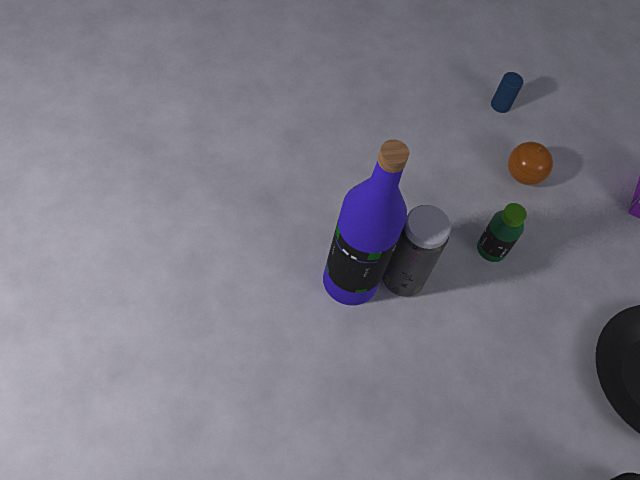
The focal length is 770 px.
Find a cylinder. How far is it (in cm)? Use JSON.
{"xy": [507, 92], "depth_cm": 118.0}
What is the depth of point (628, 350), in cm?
103.9
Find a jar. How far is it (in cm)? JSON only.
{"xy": [417, 250], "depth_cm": 92.7}
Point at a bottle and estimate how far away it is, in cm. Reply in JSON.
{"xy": [502, 233], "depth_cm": 102.5}
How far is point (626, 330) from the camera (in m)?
1.045
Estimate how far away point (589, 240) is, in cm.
112.3
